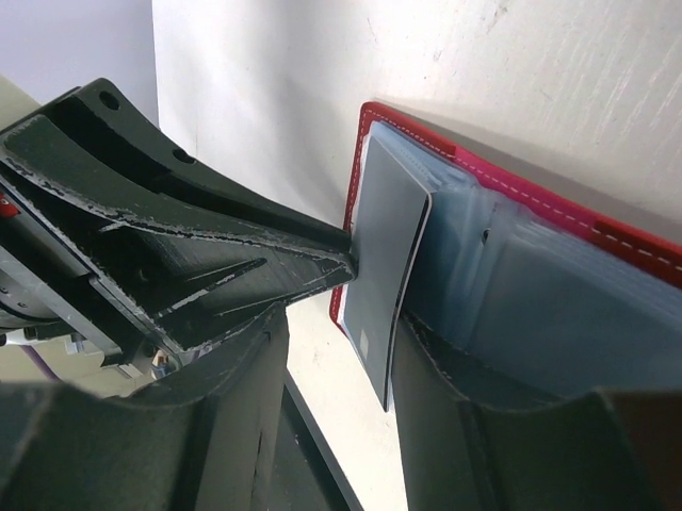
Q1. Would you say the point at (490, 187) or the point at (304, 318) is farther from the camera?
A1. The point at (304, 318)

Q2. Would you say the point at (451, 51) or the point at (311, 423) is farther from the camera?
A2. The point at (311, 423)

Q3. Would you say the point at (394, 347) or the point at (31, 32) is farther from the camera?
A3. The point at (31, 32)

